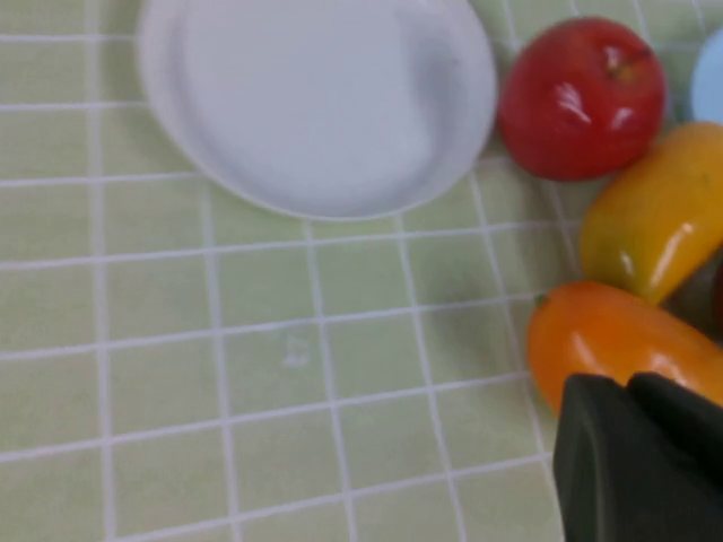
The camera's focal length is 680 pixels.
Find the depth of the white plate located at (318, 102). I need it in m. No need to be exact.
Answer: 0.36 meters from the camera.
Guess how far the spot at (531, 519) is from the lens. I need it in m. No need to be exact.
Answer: Its depth is about 0.31 meters.
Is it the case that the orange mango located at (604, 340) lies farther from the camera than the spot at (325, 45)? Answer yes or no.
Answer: no
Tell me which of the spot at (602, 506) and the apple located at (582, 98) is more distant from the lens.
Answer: The apple located at (582, 98), I'd say.
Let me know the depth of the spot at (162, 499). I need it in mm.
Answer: The spot at (162, 499) sits about 279 millimeters away.
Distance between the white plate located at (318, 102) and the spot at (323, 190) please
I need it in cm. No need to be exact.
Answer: ~5 centimeters
